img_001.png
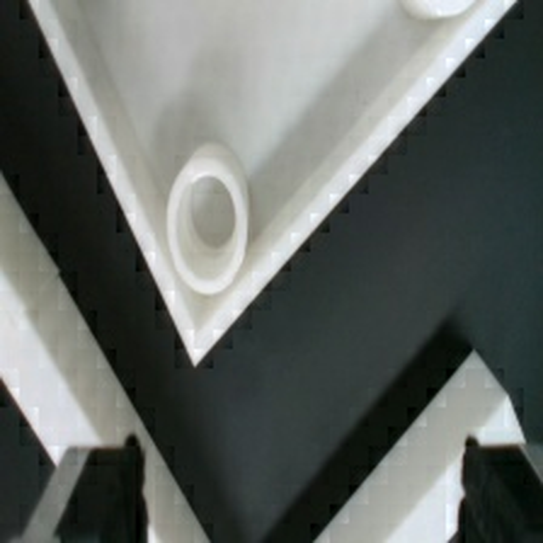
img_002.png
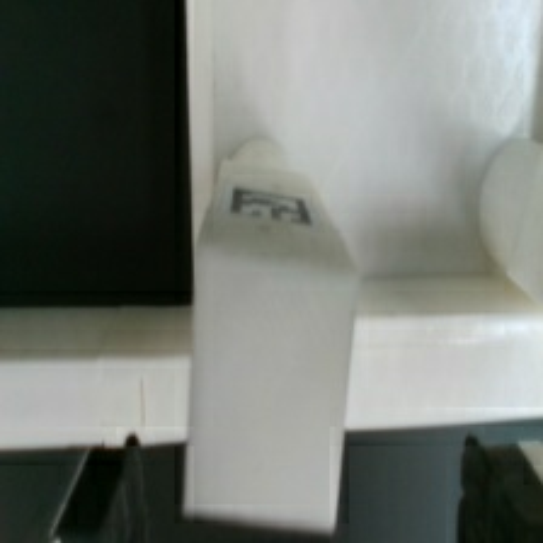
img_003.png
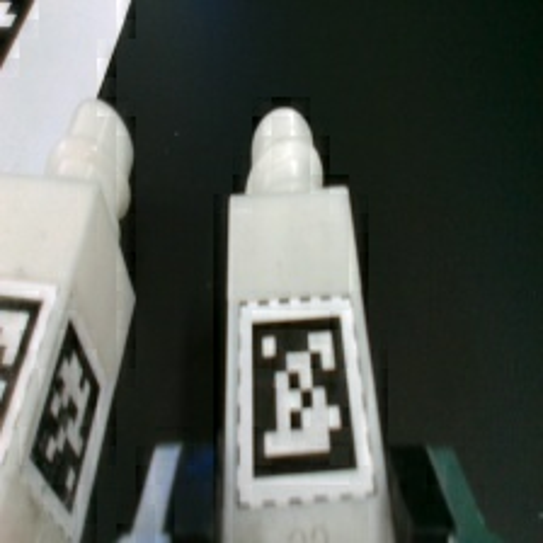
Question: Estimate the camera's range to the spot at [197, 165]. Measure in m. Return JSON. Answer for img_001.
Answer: {"estimate_m": 0.152}

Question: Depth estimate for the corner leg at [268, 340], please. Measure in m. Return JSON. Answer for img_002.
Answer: {"estimate_m": 0.075}

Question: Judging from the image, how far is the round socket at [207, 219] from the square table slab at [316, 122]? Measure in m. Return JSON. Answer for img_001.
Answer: {"estimate_m": 0.057}

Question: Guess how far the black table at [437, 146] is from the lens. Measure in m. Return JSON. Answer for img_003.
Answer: {"estimate_m": 0.150}

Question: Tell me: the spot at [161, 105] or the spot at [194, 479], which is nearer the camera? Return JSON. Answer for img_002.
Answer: {"estimate": "spot at [194, 479]"}

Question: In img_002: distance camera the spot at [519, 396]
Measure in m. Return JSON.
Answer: {"estimate_m": 0.160}

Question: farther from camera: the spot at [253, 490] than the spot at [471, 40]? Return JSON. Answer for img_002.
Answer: {"estimate": false}

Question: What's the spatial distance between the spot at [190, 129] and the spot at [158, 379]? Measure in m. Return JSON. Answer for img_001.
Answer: {"estimate_m": 0.073}

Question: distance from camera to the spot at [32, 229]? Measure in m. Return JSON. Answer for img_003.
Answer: {"estimate_m": 0.096}

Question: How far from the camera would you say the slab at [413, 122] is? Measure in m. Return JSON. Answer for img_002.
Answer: {"estimate_m": 0.163}

